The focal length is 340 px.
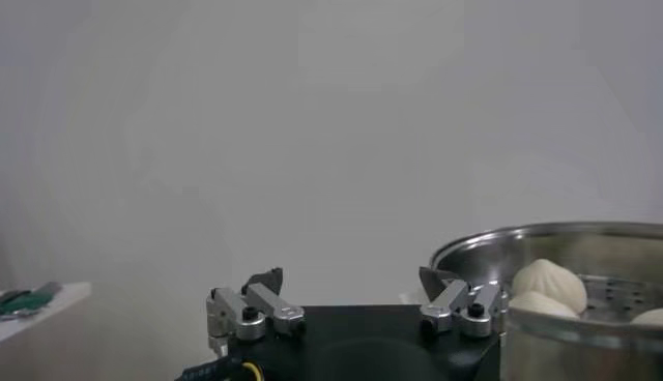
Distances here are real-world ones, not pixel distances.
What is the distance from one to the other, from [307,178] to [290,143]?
7.3 cm

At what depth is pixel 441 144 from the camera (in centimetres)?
64.5

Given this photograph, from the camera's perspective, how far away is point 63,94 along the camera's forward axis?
2.089 ft

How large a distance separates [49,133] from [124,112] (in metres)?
0.153

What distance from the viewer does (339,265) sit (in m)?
0.668

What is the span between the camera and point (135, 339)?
682mm

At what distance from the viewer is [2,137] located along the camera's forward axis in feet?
2.114

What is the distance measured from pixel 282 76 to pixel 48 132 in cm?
46.2

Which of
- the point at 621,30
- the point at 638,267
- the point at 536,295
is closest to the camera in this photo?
the point at 536,295

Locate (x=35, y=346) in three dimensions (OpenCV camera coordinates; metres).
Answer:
(-0.605, 0.308, 0.683)

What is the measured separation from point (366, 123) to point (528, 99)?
31.0cm

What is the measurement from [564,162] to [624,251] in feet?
0.899

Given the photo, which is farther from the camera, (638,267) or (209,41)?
(209,41)

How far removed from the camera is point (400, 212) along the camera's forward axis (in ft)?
2.157

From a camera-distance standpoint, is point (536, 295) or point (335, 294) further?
point (335, 294)

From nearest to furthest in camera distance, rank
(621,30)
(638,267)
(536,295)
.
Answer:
(536,295)
(638,267)
(621,30)

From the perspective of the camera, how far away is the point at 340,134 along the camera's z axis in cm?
64.4

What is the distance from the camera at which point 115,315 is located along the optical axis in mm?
677

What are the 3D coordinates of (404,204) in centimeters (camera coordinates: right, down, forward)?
(13.4, 2.1, 65.6)

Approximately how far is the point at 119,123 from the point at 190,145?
0.460 feet

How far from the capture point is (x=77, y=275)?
670 millimetres

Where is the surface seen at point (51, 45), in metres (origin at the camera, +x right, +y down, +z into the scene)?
(-0.528, -0.276, 0.627)
